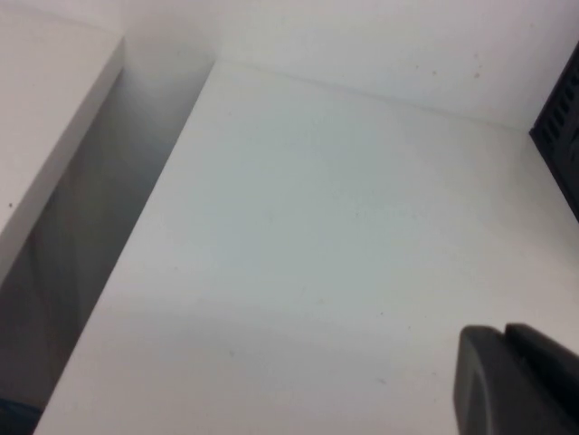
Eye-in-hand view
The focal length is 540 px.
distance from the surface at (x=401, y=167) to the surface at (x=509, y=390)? 0.38 m
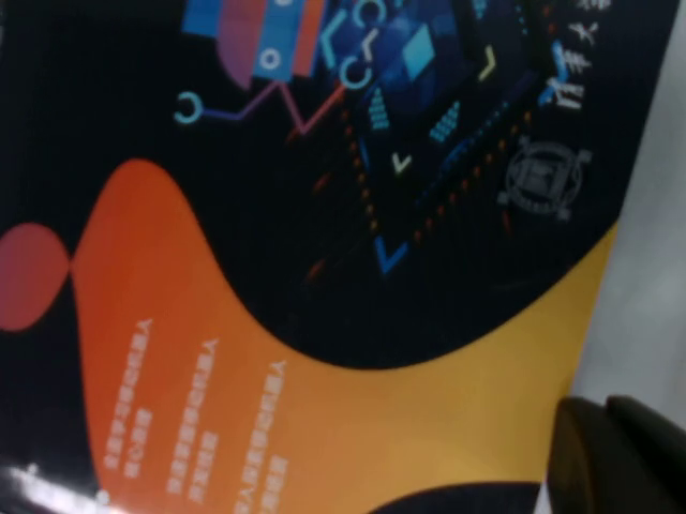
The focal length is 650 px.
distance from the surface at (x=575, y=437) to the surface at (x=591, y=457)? 0.01 m
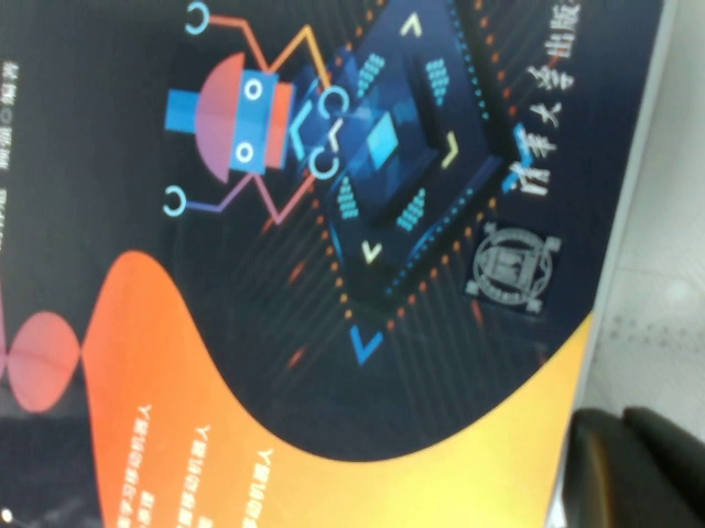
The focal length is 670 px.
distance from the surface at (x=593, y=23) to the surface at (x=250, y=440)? 0.10 m
